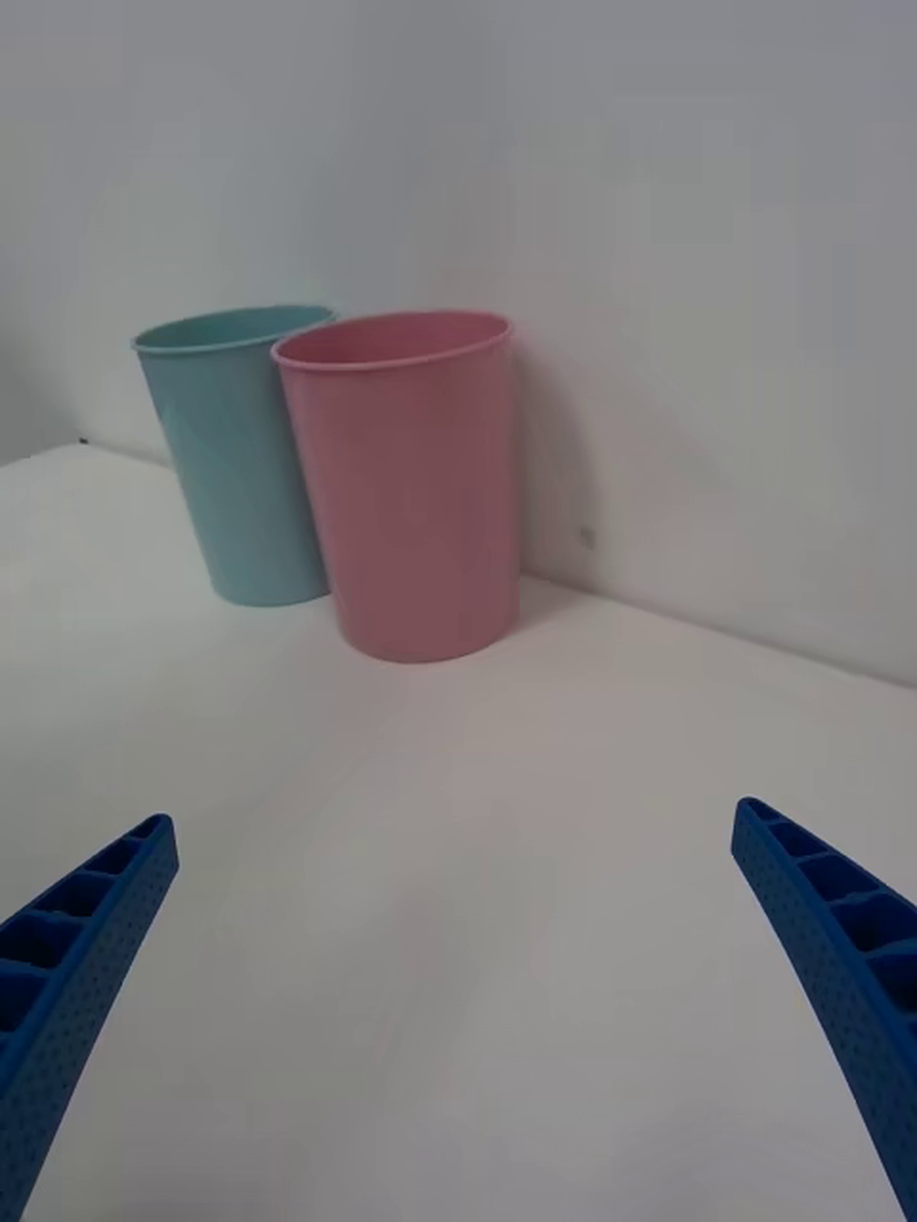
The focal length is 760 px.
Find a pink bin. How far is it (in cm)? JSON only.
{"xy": [409, 455], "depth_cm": 47.7}
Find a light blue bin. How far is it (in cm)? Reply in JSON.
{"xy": [220, 405], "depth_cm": 55.6}
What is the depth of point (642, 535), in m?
0.575
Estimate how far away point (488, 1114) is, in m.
0.295
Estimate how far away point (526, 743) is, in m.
0.478
